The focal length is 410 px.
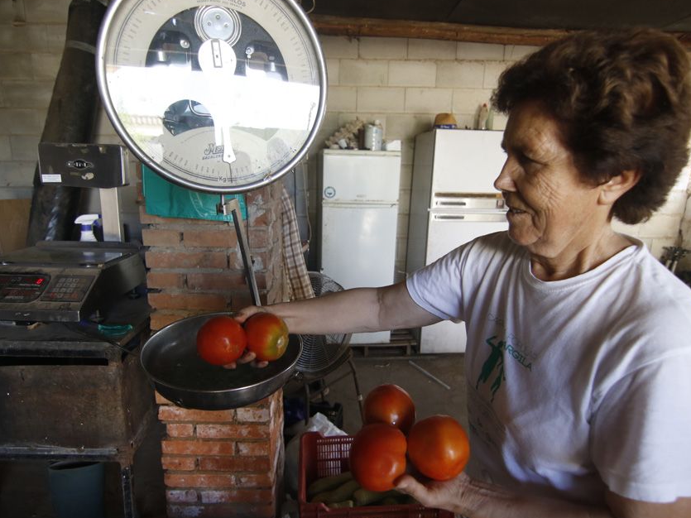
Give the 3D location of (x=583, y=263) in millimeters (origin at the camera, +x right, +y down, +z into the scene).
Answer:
(426, 8, 757)

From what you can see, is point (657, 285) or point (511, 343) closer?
point (657, 285)

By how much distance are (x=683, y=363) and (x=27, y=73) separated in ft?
13.0

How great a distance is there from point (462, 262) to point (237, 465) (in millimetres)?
1058

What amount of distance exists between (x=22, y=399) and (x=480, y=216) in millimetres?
2962

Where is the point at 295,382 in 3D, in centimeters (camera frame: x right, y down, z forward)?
(-24, 58, 193)

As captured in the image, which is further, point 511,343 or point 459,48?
point 459,48

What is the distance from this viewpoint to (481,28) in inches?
128

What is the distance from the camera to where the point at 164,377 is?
739mm

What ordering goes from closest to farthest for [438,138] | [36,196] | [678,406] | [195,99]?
[678,406] → [195,99] → [36,196] → [438,138]

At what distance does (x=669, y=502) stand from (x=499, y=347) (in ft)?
1.13

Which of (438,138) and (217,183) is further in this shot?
(438,138)

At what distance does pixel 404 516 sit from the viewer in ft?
2.95

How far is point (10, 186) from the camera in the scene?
10.2 feet

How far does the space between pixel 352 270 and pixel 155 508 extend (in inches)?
80.2

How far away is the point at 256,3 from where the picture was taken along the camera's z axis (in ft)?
2.14

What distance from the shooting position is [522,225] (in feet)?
2.55

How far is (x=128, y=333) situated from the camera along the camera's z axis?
1.25 metres

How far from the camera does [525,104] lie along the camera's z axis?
0.74m

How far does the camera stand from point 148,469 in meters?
2.03

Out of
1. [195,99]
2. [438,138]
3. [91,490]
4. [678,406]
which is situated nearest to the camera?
[678,406]

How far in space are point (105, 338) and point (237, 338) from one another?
0.70 metres

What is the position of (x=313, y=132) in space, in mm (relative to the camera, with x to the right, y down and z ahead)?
(-57, -221, 724)
